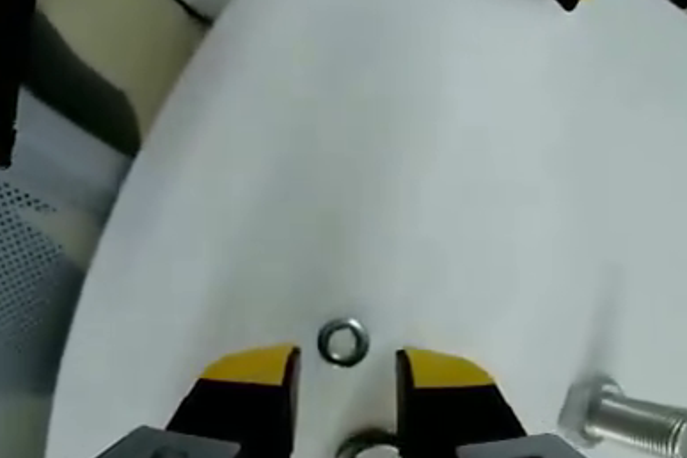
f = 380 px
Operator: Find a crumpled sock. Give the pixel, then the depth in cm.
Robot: no crumpled sock in view
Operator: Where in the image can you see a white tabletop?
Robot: column 460, row 146
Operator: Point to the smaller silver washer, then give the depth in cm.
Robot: column 345, row 341, 13.4 centimeters
